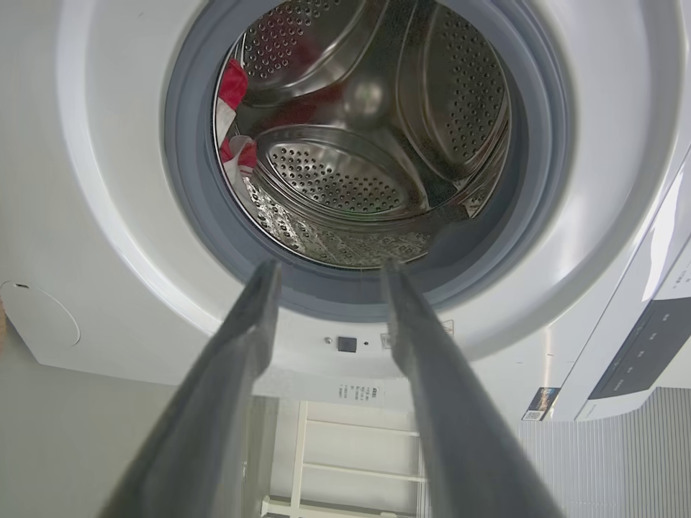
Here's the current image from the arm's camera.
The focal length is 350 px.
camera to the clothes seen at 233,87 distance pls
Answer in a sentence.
In this image, the depth of the clothes seen at 233,87 is roughly 421 mm.
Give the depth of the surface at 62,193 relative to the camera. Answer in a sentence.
The estimated depth of the surface at 62,193 from the camera is 326 mm.
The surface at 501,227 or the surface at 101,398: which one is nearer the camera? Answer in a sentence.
Weighing the surface at 501,227 against the surface at 101,398 for camera distance, the nearer is the surface at 501,227.
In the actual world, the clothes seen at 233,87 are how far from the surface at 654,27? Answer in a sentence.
As the crow flies, the clothes seen at 233,87 to the surface at 654,27 is 397 mm.
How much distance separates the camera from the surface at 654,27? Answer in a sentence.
The scene depth at the surface at 654,27 is 224 mm.
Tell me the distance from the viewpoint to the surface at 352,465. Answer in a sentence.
The picture puts the surface at 352,465 at a depth of 2042 mm.
